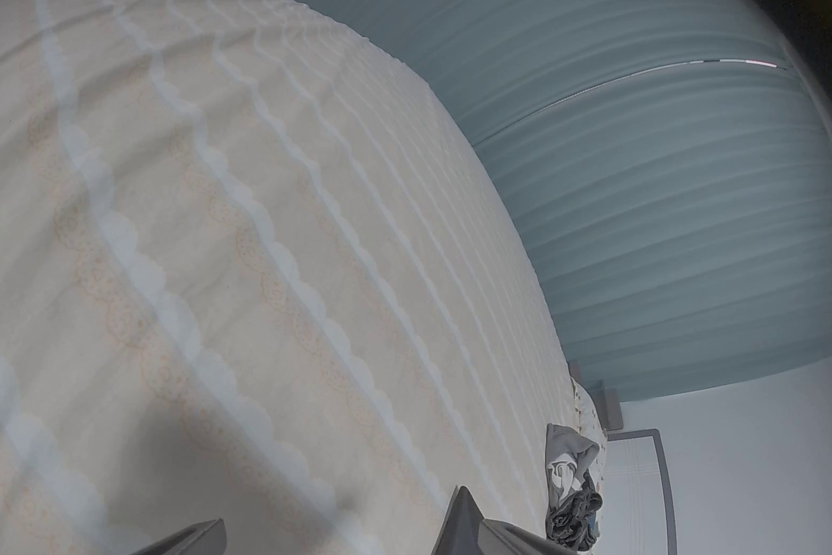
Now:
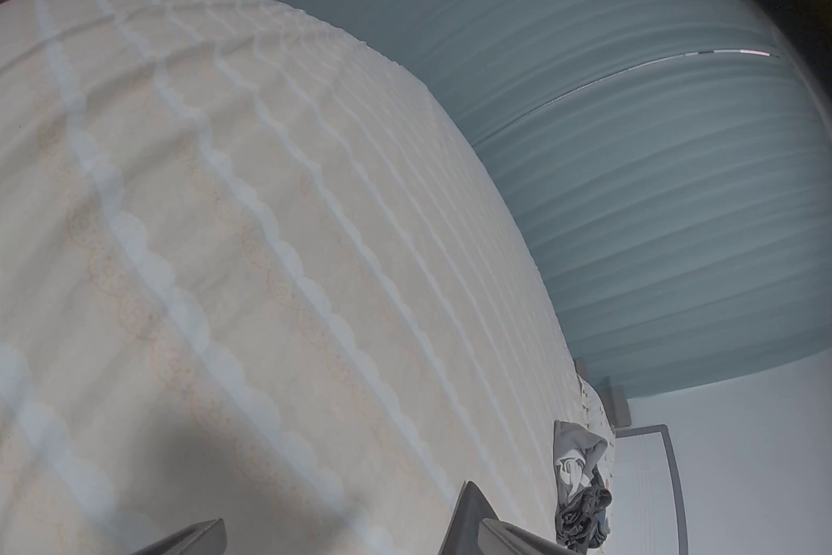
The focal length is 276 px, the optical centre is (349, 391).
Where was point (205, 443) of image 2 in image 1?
[196, 453]
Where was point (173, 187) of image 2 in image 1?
[166, 186]
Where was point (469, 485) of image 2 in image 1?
[462, 490]
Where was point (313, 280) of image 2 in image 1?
[309, 284]
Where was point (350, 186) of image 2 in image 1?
[349, 186]
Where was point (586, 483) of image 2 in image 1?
[577, 487]
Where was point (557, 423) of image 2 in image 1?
[550, 426]
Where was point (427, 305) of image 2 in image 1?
[424, 309]
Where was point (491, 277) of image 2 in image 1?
[488, 280]
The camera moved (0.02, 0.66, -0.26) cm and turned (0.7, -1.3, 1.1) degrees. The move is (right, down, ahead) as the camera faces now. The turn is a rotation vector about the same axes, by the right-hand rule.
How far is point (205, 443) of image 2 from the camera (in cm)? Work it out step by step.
Match in image 1: (196, 453)
Lens distortion: too large to triangulate
Depth by eye ~ 11.1 cm
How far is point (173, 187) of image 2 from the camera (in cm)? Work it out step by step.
Match in image 1: (166, 186)
Lens distortion: too large to triangulate
Depth by eye ~ 11.4 cm
